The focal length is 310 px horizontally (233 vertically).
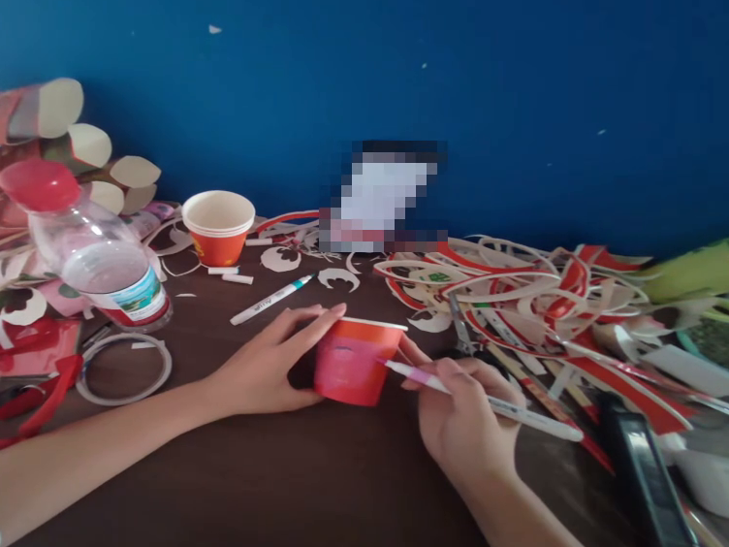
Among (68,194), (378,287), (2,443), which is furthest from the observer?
(378,287)

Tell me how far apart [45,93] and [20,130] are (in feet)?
0.147

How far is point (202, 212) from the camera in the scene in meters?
0.293

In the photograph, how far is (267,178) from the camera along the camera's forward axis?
1.251 ft

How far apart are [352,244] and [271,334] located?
0.225 m

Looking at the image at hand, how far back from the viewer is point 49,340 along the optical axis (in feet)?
0.713

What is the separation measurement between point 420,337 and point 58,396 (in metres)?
0.353

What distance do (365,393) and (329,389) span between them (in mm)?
28

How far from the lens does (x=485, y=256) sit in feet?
1.513

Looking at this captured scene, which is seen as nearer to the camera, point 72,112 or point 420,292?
point 72,112

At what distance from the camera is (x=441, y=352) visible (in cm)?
37.4

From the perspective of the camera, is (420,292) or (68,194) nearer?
(68,194)

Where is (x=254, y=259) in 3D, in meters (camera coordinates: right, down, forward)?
(-0.129, -0.026, 0.372)

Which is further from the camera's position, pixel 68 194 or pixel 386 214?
pixel 386 214

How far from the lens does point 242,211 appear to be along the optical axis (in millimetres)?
297

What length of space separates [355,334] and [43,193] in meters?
0.240

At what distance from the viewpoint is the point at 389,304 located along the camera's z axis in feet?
1.280

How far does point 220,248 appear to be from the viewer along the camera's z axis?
1.017 feet

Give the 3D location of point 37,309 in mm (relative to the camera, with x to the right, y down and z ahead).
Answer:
(-302, 45, 205)

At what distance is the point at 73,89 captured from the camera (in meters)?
0.204

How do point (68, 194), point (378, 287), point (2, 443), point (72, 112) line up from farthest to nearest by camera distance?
point (378, 287), point (72, 112), point (2, 443), point (68, 194)

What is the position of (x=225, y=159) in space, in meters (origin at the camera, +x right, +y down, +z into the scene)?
(-0.156, -0.183, 0.347)

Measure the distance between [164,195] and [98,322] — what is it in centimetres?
22.8
